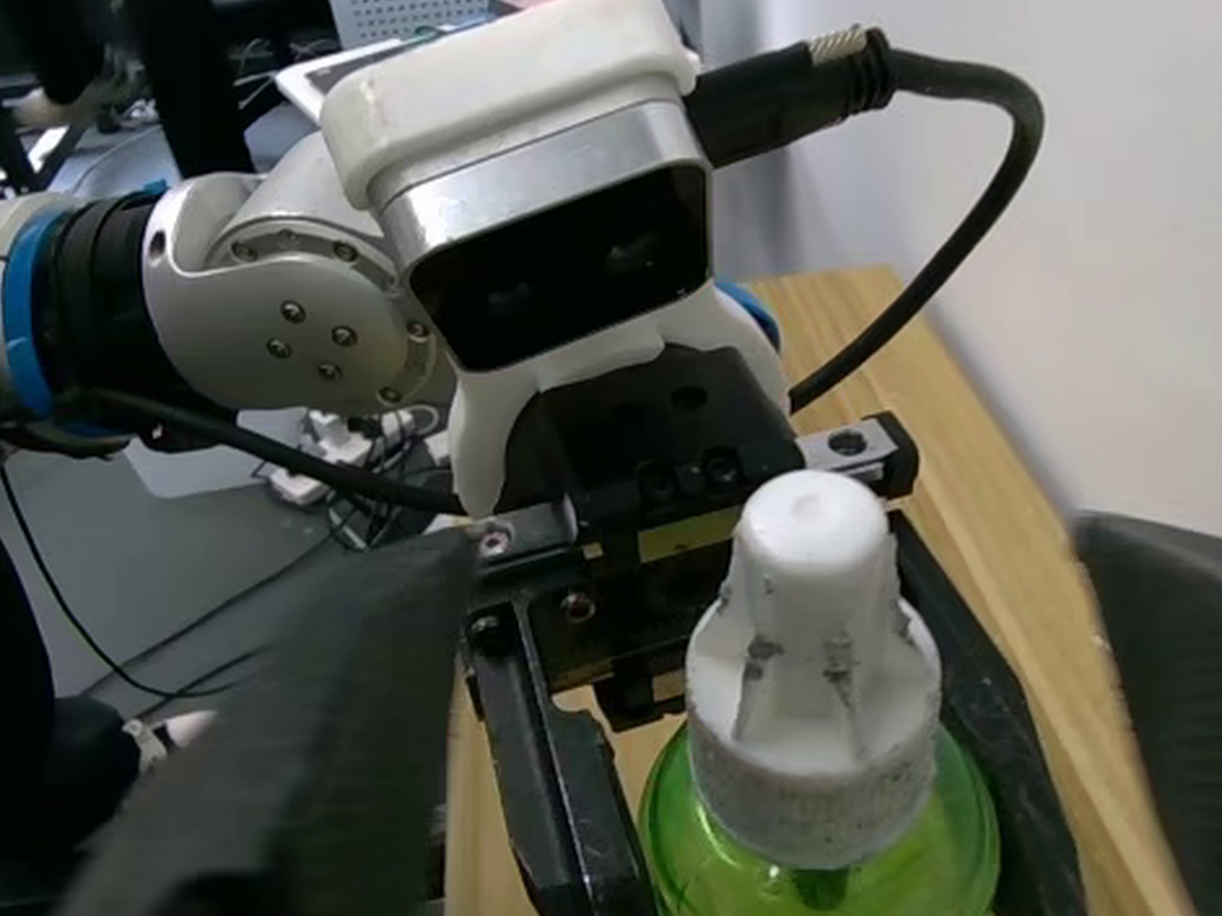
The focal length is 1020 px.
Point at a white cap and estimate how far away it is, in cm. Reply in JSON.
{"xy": [813, 662], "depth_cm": 10.0}
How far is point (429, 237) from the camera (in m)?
0.123
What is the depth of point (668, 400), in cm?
16.8
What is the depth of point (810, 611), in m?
0.096
